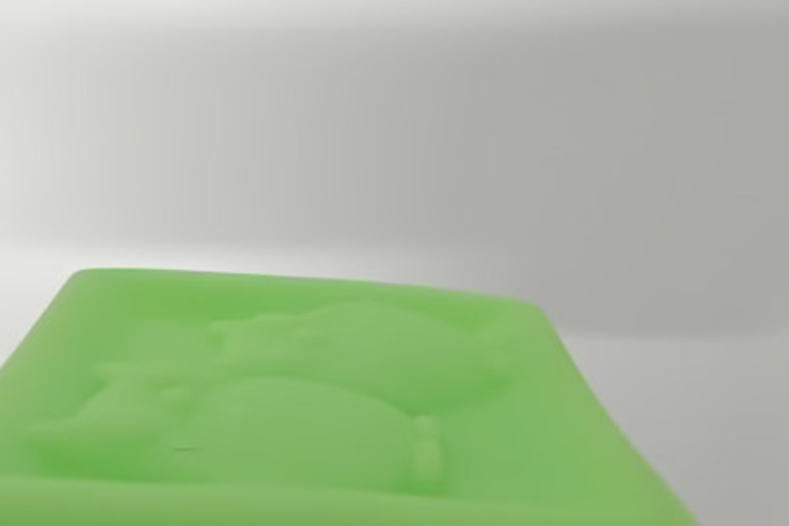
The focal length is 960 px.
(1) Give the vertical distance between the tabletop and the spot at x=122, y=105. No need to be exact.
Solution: around 0mm
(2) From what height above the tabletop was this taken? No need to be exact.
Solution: around 204mm
